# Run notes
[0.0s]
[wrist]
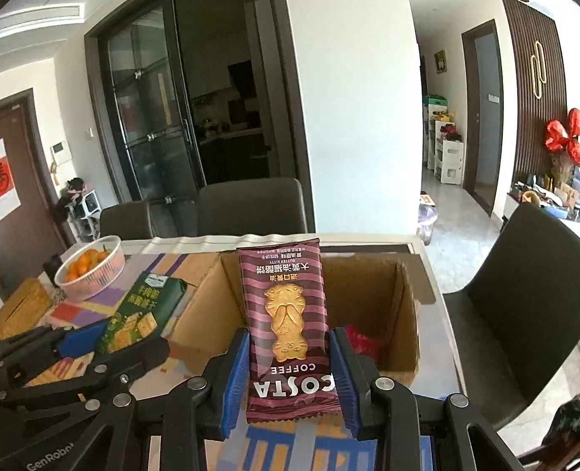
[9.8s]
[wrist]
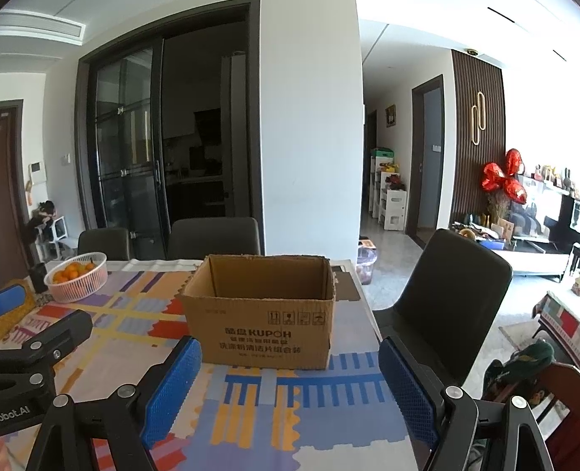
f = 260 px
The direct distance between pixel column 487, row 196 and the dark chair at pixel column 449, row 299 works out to 2204 mm.
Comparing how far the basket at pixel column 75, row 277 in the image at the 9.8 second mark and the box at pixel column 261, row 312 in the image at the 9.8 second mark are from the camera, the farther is the basket.
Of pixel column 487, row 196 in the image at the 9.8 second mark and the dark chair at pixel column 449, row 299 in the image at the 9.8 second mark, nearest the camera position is the dark chair at pixel column 449, row 299 in the image at the 9.8 second mark.
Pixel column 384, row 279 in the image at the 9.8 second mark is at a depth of 2243 mm.
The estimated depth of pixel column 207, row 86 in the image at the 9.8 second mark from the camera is 1730 mm.
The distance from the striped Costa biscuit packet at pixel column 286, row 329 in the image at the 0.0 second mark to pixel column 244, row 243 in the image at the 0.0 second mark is 571 mm.
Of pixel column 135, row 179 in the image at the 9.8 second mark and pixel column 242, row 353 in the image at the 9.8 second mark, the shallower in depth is pixel column 242, row 353 in the image at the 9.8 second mark.
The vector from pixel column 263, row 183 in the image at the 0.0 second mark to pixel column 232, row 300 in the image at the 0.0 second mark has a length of 500 mm.
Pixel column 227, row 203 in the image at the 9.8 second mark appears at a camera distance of 1844 mm.
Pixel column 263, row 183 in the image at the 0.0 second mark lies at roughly 789 mm from the camera.
